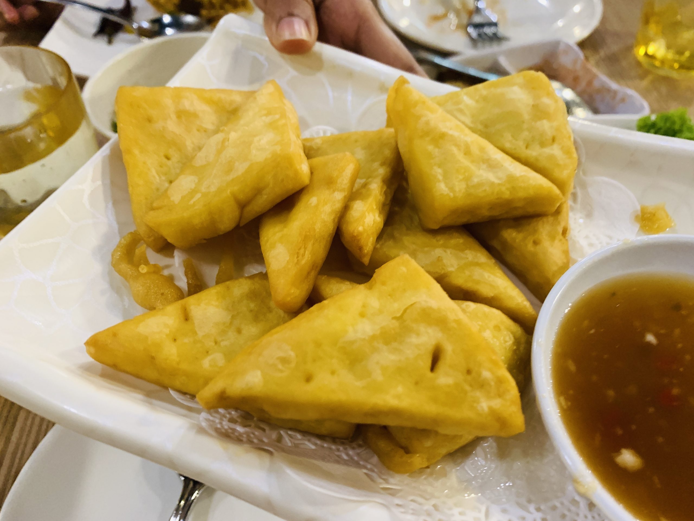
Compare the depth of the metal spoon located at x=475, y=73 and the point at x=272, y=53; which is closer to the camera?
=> The point at x=272, y=53 is the nearer one.
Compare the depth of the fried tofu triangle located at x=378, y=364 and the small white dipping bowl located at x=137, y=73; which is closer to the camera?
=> The fried tofu triangle is the nearer one.
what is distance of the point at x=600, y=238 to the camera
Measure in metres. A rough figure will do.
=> Somewhere near 0.19 metres.
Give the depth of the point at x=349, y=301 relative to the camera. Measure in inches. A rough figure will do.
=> Somewhere near 6 inches.
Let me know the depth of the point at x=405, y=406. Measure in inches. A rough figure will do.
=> Depth: 5 inches.
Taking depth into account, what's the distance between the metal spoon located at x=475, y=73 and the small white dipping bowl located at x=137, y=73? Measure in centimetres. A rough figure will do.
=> Around 16 centimetres.
